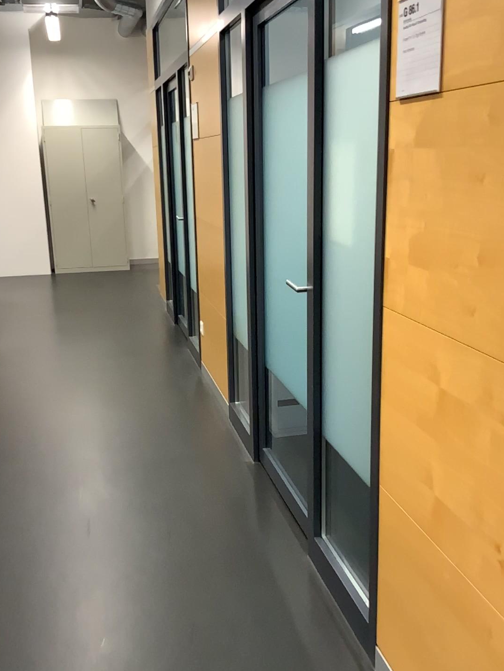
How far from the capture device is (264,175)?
3.24 metres

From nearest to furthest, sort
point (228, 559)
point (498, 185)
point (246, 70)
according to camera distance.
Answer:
1. point (498, 185)
2. point (228, 559)
3. point (246, 70)

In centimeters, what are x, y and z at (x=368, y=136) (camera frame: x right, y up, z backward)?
(32, 54, -202)

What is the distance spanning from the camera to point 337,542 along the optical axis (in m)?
2.87

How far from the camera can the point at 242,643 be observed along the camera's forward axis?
2.29 m

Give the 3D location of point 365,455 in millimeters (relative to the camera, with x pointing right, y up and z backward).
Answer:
(336, -355, -2207)

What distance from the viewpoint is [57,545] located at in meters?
2.87

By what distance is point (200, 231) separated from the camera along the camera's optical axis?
4817 millimetres

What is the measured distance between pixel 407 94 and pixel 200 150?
310 cm

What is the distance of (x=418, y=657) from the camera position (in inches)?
73.0

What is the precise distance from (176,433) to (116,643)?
5.91 ft

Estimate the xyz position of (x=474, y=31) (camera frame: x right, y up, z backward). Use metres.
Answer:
(0.41, 0.57, -1.40)

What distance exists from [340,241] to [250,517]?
54.9 inches

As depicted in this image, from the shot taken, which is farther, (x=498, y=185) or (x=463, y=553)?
(x=463, y=553)

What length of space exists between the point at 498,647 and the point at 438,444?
42 cm

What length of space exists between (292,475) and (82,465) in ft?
3.40

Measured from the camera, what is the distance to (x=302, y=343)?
2888mm

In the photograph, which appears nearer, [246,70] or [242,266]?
[246,70]

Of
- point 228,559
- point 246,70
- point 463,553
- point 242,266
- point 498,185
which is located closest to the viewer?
point 498,185

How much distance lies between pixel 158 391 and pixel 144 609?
2.37 m

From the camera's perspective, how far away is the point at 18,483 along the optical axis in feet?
11.3

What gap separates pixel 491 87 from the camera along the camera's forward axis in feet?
4.45
